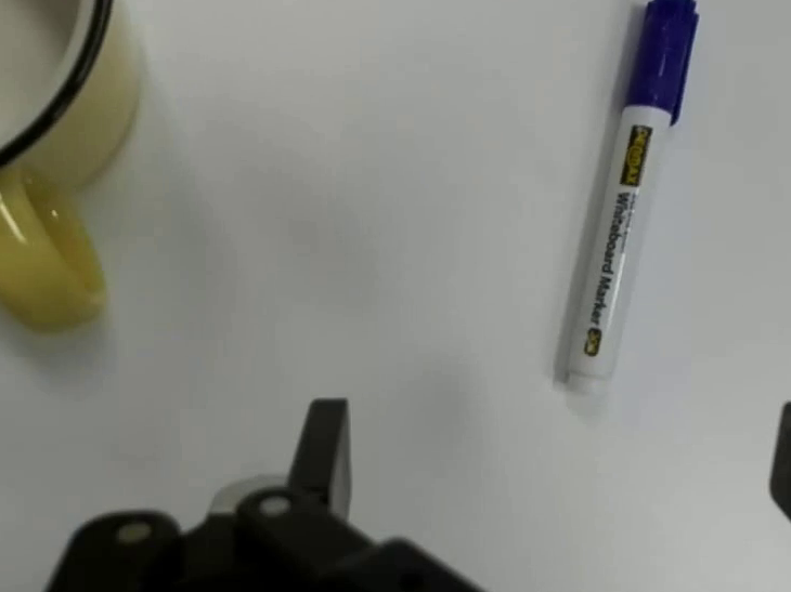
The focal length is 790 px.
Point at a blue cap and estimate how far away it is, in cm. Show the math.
Position in the image: (671, 13)
Opposite edges: (638, 49), (690, 60)
Size in pixels = √((690 - 638)² + (60 - 49)²) = 53 px
Physical size ≈ 1.7 cm
Distance from the camera = focal length · physical size / size in pixels = 790 · 1.7 / 53 = 25.3 cm
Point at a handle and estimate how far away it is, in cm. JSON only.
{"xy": [21, 237], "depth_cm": 15.7}
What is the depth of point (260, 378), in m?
0.242
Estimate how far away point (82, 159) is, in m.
0.207
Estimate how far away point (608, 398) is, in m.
0.268
